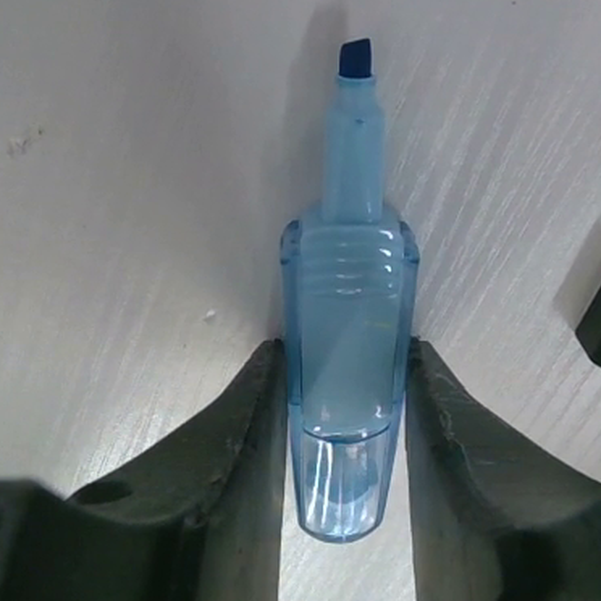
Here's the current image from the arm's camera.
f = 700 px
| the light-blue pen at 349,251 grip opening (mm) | 25 |
